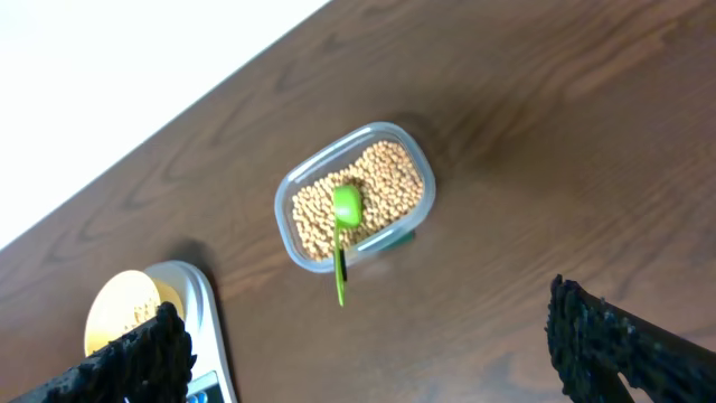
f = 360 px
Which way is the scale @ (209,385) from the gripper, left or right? Left.
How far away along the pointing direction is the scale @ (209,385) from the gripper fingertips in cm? 21.2 cm.
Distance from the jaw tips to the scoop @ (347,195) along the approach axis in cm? 25.9 cm.
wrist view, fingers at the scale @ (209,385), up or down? Down.
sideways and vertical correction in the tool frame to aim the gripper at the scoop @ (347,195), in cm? 0.9 cm left, then 7.5 cm down.
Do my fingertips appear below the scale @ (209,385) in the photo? No.
